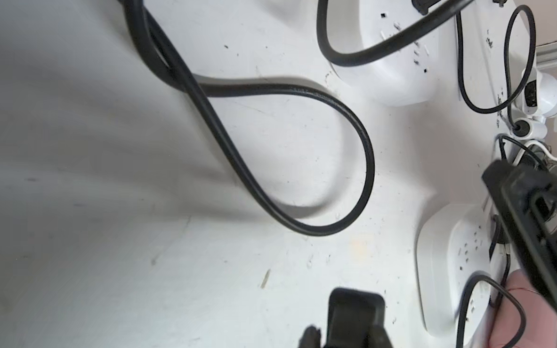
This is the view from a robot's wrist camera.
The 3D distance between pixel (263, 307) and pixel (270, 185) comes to 5.3 centimetres.
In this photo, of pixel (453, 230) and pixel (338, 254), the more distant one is pixel (453, 230).
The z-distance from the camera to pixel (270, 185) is 15.7 centimetres.
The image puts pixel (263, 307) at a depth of 15.6 centimetres.
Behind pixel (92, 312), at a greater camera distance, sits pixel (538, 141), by 36.1 centimetres.
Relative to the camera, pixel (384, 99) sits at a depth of 20.0 centimetres.
